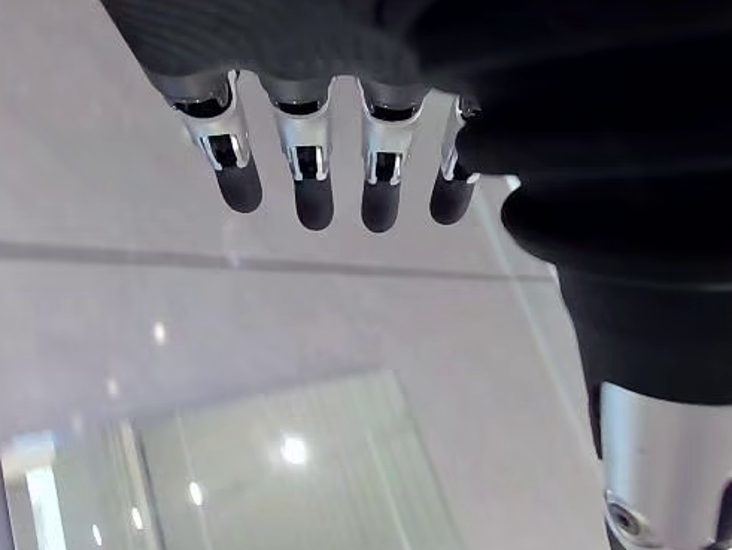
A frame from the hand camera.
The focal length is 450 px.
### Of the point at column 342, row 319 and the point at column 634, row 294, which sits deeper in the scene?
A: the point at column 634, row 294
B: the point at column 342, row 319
B

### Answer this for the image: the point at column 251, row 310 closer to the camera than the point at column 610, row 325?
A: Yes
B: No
B

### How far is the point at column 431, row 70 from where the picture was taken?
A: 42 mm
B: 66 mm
B

